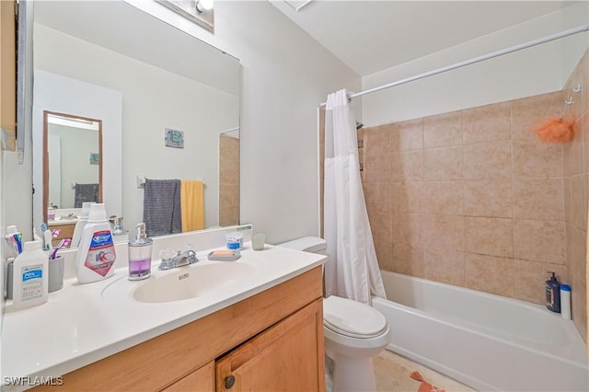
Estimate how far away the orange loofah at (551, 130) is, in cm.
148.0
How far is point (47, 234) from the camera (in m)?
0.762
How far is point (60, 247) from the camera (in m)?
0.812
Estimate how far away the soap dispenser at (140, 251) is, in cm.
81.7
